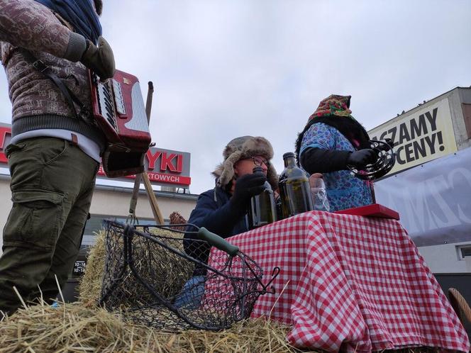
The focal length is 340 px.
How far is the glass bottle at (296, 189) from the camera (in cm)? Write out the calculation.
Opposite edges: (289, 152), (296, 214)
Real span ≈ 28.2 cm
Span in pixels = sqrt((296 - 289)^2 + (214 - 152)^2) = 62 px
Depth = focal length * real span / span in pixels = 340 * 28.2 / 62 = 154.6 cm
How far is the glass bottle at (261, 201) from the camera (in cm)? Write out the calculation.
Opposite edges: (259, 166), (259, 226)
Real span ≈ 30.7 cm
Span in pixels = 226 - 166 = 60 px
Depth = focal length * real span / span in pixels = 340 * 30.7 / 60 = 174.0 cm
